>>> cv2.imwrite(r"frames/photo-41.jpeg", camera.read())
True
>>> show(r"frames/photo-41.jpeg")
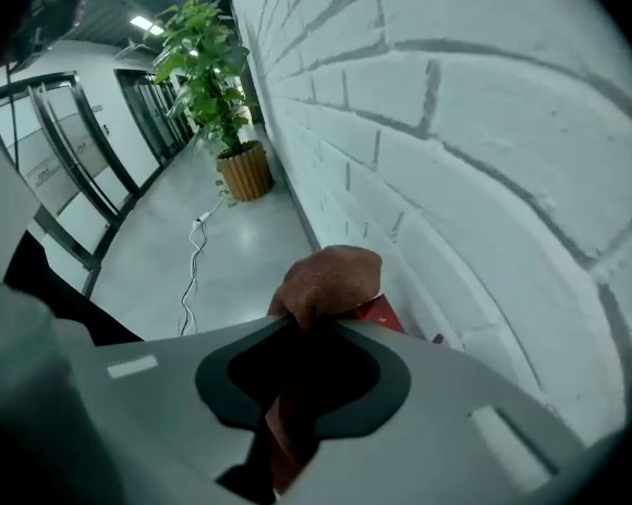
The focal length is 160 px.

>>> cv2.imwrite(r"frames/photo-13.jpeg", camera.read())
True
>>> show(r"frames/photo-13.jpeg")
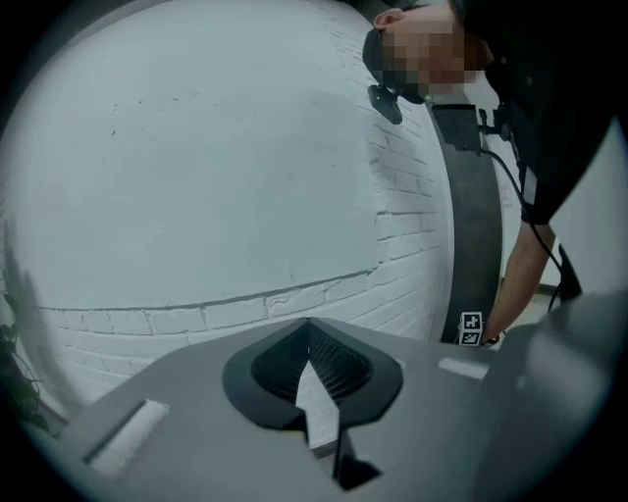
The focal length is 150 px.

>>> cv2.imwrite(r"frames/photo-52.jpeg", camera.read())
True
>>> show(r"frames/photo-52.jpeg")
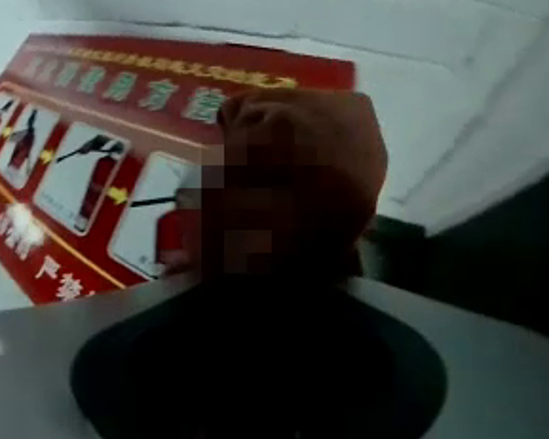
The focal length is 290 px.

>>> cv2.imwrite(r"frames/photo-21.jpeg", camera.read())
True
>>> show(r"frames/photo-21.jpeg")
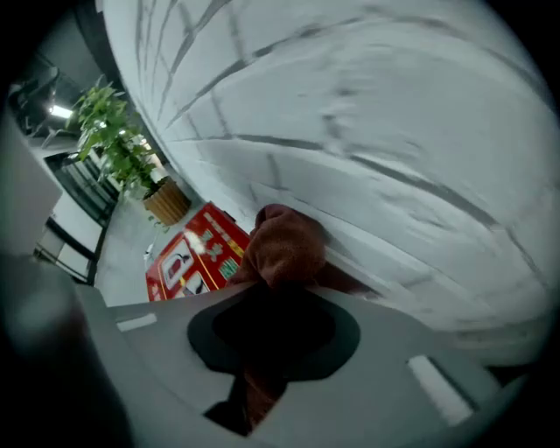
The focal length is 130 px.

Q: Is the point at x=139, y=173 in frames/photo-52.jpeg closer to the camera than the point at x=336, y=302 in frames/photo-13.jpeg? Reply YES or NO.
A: YES
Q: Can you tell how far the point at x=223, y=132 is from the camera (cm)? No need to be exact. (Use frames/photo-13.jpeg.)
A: 20
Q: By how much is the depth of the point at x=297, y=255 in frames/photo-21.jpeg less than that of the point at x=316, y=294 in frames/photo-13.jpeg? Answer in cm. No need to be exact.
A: 20
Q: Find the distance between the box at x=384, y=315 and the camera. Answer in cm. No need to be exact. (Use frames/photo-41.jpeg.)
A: 11
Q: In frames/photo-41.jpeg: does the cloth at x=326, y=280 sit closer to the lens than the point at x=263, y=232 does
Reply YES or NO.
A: YES
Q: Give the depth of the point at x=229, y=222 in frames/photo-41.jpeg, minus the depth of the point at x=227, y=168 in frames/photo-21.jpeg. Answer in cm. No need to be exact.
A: 86
